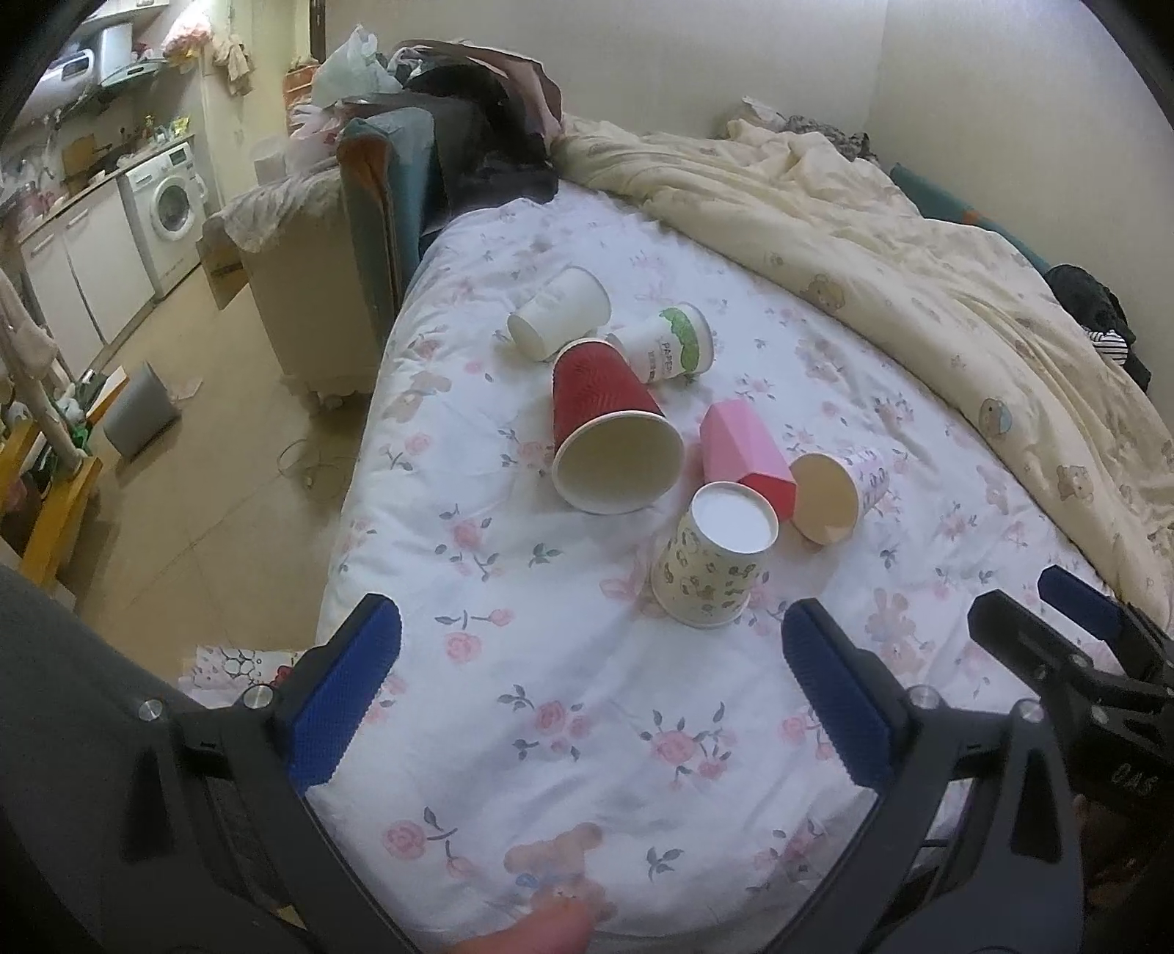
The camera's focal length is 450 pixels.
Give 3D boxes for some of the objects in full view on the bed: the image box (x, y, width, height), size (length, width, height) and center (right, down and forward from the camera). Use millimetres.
1. patterned paper cup: [650, 482, 129, 146]; [63, 59, 64]; [75, 48, 264] mm
2. red paper cup: [552, 340, 132, 174]; [118, 84, 81]; [15, -46, 323] mm

